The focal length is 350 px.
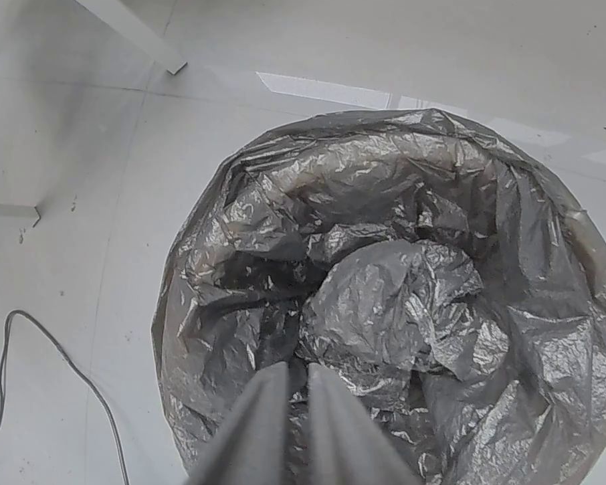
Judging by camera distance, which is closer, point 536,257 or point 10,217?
point 536,257

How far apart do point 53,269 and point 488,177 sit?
1.864ft

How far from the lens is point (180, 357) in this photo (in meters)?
0.15

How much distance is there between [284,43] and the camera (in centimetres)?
39.4

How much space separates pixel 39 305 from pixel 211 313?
48.9cm

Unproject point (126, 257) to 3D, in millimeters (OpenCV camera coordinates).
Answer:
(-238, 26, 439)

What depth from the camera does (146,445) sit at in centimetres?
44.9

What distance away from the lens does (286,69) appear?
0.40 m

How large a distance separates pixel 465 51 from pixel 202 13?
36.0 cm

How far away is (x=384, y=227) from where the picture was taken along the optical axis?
0.484ft

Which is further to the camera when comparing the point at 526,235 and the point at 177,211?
the point at 177,211

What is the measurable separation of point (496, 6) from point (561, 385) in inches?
17.59

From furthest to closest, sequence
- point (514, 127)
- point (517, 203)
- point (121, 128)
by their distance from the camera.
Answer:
point (121, 128), point (514, 127), point (517, 203)

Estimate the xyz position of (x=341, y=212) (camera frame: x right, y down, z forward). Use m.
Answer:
(0.017, -0.013, 0.150)

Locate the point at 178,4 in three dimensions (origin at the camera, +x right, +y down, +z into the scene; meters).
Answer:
(-0.183, -0.343, 0.414)

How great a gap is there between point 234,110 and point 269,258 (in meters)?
0.30

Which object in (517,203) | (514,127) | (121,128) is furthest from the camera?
(121,128)

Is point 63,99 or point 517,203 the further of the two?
point 63,99

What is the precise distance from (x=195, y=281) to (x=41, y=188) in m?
0.48

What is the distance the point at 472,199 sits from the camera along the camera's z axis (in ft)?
0.50

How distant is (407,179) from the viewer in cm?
14.9

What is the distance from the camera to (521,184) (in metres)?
0.13

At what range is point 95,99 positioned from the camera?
1.441ft
